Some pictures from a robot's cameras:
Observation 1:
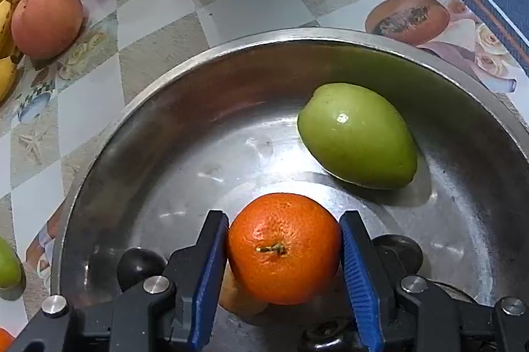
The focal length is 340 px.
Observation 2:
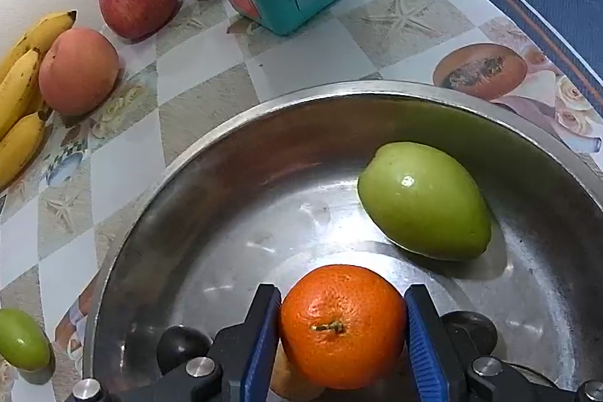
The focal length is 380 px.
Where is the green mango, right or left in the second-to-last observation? right
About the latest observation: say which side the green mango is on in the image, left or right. right
